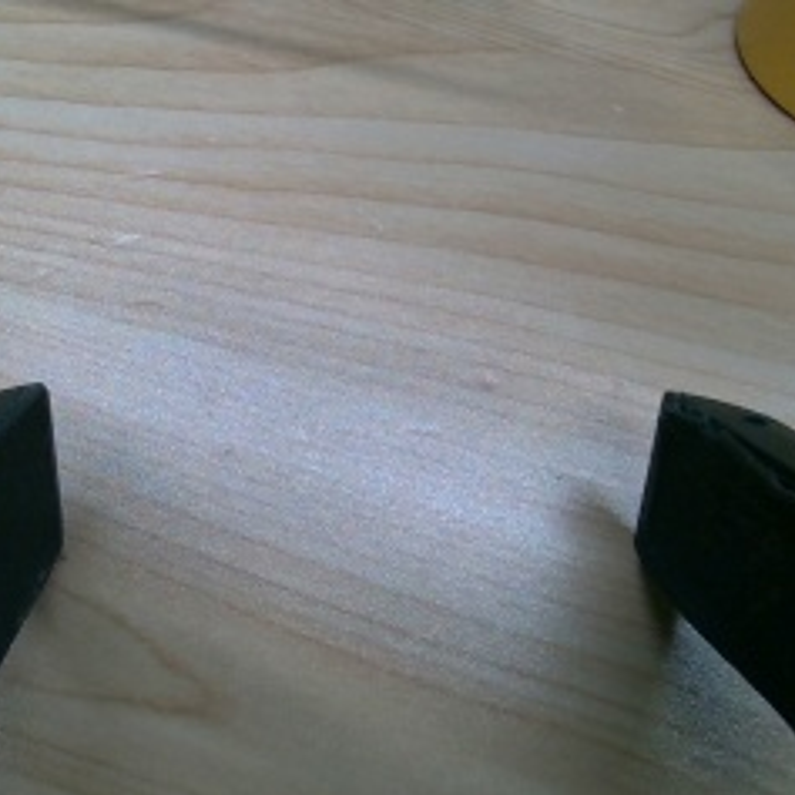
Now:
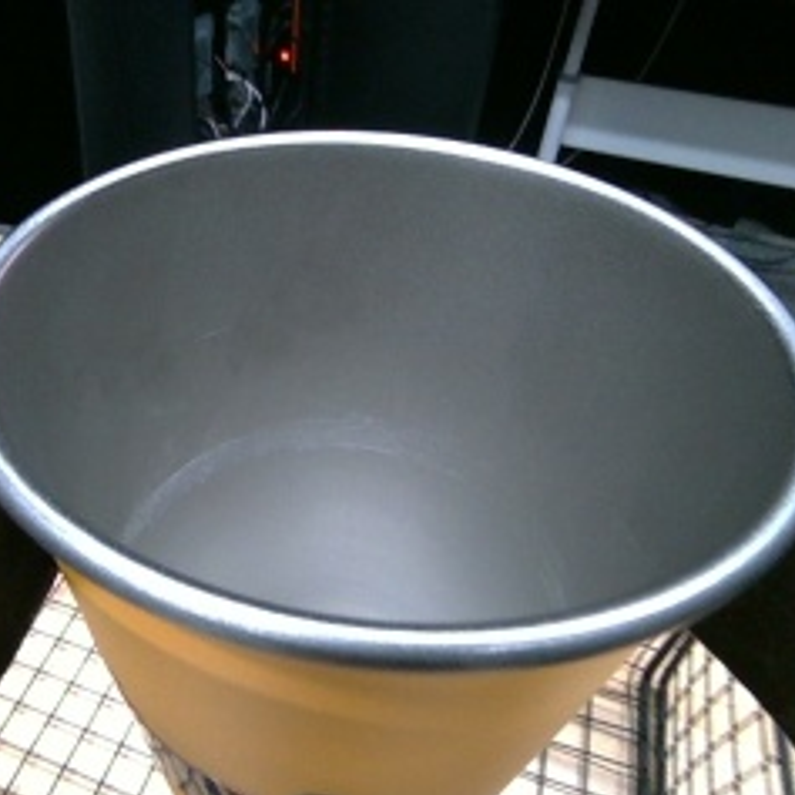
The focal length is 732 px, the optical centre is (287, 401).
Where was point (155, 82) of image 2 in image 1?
out of view
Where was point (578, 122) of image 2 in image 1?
out of view
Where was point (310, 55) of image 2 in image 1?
out of view
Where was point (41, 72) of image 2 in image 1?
out of view
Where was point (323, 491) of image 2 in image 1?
out of view
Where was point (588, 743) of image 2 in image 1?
out of view
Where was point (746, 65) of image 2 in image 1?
out of view
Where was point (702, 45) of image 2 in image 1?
out of view
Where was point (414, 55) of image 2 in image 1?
out of view
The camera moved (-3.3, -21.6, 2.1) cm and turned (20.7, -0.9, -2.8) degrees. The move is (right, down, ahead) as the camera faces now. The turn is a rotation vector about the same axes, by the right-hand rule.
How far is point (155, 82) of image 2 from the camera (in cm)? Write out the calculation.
In image 1: out of view, so can't triangulate
Depth by eye ≈ 147.4 cm
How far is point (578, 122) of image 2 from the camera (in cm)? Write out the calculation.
In image 1: out of view, so can't triangulate
Depth by eye ≈ 153.9 cm
